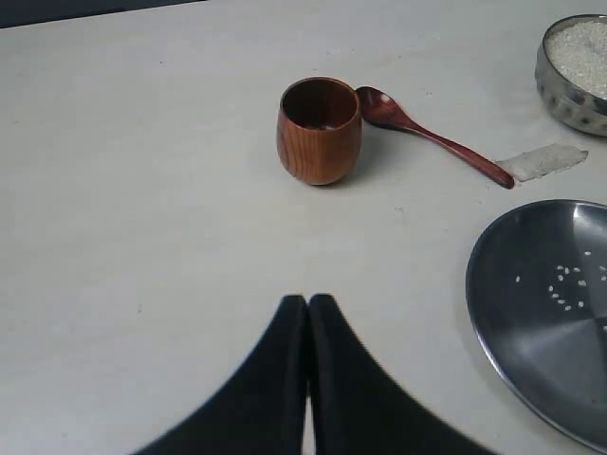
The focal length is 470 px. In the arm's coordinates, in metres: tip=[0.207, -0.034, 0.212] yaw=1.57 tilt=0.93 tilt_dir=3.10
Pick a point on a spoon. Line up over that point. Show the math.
Spoon: at (380, 109)
Spot straight below the gripper: (286, 439)
Error right in the picture ≈ 0.090 m
Error up in the picture ≈ 0.301 m
Picture right, in the arm's axes = (cos(yaw), sin(yaw)) = (cos(1.57), sin(1.57)) = (0.001, 1.000)
Picture up, in the arm's axes = (-sin(yaw), cos(yaw)) = (-1.000, 0.001)
Move = error right · picture right + error up · picture up = 0.090 · (0.001, 1.000) + 0.301 · (-1.000, 0.001) = (-0.301, 0.090) m
New position = tip + move = (0.207, -0.034) + (-0.301, 0.090) = (-0.094, 0.056) m
Length of the move = √((-0.301)² + 0.090²) = 0.314 m
Lined up before moving (within 0.02 m)? 0.314 ≥ 0.02, so no
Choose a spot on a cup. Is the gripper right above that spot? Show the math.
Cup: at (315, 158)
Spot straight below the gripper: (286, 439)
Error right in the picture ≈ 0.019 m
Error up in the picture ≈ 0.202 m
Picture right, in the arm's axes = (cos(yaw), sin(yaw)) = (cos(1.57), sin(1.57)) = (0.001, 1.000)
Picture up, in the arm's axes = (-sin(yaw), cos(yaw)) = (-1.000, 0.001)
Move = error right · picture right + error up · picture up = 0.019 · (0.001, 1.000) + 0.202 · (-1.000, 0.001) = (-0.202, 0.019) m
New position = tip + move = (0.207, -0.034) + (-0.202, 0.019) = (0.005, -0.015) m
Length of the move = √((-0.202)² + 0.019²) = 0.203 m
Lined up (within 0.02 m)? 0.203 ≥ 0.02, so no
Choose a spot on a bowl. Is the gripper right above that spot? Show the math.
Bowl: at (574, 106)
Spot straight below the gripper: (286, 439)
Error right in the picture ≈ 0.266 m
Error up in the picture ≈ 0.282 m
Picture right, in the arm's axes = (cos(yaw), sin(yaw)) = (cos(1.57), sin(1.57)) = (0.001, 1.000)
Picture up, in the arm's axes = (-sin(yaw), cos(yaw)) = (-1.000, 0.001)
Move = error right · picture right + error up · picture up = 0.266 · (0.001, 1.000) + 0.282 · (-1.000, 0.001) = (-0.282, 0.266) m
New position = tip + move = (0.207, -0.034) + (-0.282, 0.266) = (-0.075, 0.232) m
Length of the move = √((-0.282)² + 0.266²) = 0.388 m
Lined up (within 0.02 m)? 0.388 ≥ 0.02, so no
